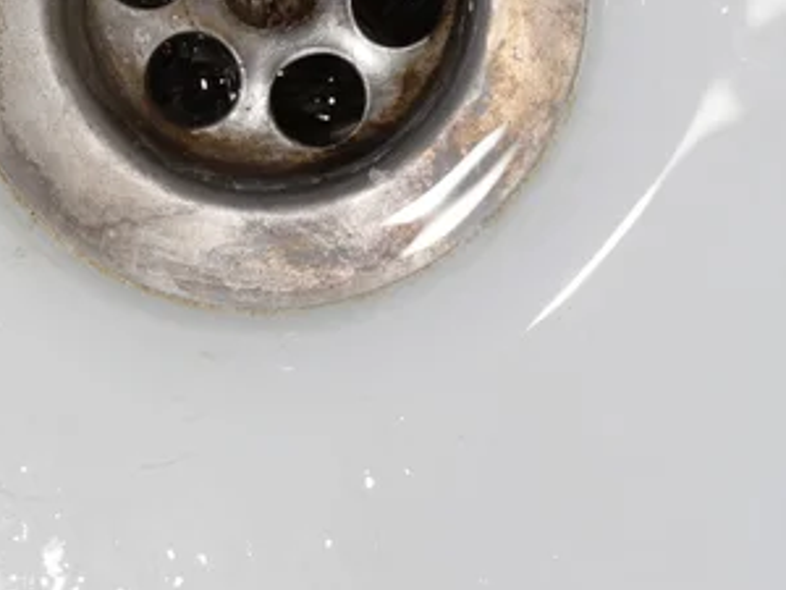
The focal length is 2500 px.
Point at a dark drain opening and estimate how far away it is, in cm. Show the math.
Location: (195, 79)
Endpoints: (182, 32), (205, 127)
Span in the image = √((205 - 182)² + (127 - 32)²) = 98 px
Actual span ≈ 1.1 cm
Distance from the camera = focal length × actual span / span in the image = 2500 × 1.1 / 98 = 28.1 cm
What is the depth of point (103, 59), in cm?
26.7
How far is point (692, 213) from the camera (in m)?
0.260
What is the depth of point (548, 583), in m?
0.261
